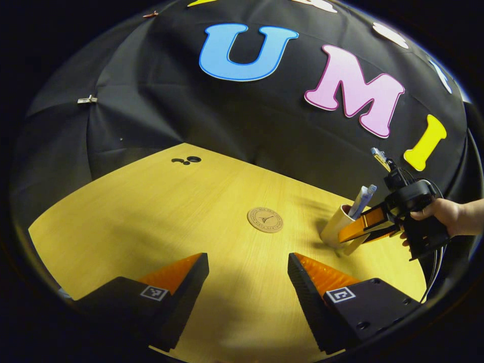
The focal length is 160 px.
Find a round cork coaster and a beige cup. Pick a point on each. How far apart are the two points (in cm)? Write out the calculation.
Round cork coaster: pixel (265, 220), depth ≈ 37.5 cm
Beige cup: pixel (339, 221), depth ≈ 32.6 cm
Difference across the image ≈ 16.9 cm
Depth difference = 37.5 − 32.6 = 4.9 cm
Straight-line distance = √(difference across the image² + depth difference²) = √(16.9² + 4.9²) = 17.6 cm
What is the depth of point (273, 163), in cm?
62.6
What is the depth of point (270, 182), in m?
0.55
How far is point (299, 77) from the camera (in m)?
0.39
